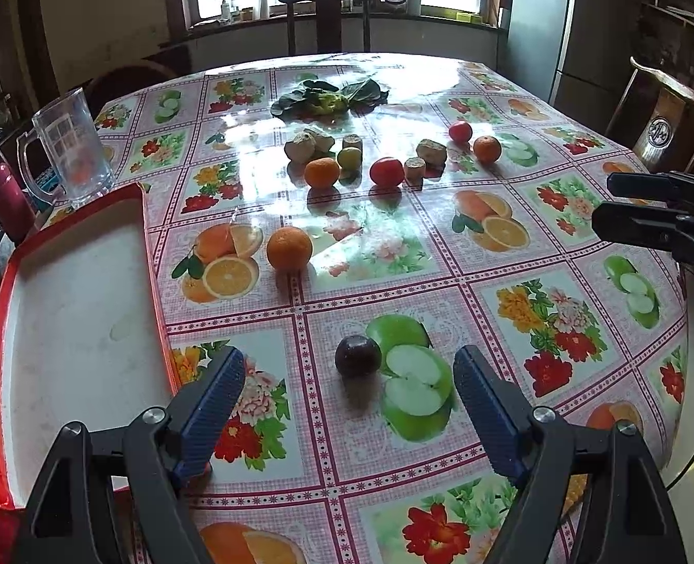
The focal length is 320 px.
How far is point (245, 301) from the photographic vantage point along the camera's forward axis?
0.23 meters

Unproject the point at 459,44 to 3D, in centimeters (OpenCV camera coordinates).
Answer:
(63.3, -131.4, 134.2)

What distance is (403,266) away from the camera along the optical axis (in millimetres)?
246

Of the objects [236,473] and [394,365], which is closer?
[236,473]

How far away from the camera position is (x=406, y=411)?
0.18m

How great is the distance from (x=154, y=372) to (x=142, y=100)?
0.52 m

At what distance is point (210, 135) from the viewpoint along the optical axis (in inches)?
15.77

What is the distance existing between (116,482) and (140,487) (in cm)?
15.8

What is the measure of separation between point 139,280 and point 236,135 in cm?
26.1

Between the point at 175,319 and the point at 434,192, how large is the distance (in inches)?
10.51

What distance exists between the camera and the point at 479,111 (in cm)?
44.1

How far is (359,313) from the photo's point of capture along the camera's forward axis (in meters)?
0.22

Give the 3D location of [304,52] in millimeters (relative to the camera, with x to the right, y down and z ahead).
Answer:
(-210, -1117, 1259)

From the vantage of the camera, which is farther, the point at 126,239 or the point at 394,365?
the point at 126,239

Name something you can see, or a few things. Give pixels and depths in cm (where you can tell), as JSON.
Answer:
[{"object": "clear jug", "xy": [71, 152]}, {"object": "big orange", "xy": [289, 248], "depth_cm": 22.6}, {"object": "worktop", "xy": [520, 245], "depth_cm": 26.2}, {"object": "green fruit", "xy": [350, 158], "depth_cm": 32.2}, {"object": "red tray", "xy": [144, 256]}, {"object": "dark plum", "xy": [358, 356], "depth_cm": 18.2}]

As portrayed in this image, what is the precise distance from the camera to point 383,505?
141 millimetres

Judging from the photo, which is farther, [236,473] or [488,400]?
[236,473]

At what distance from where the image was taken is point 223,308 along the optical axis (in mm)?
222
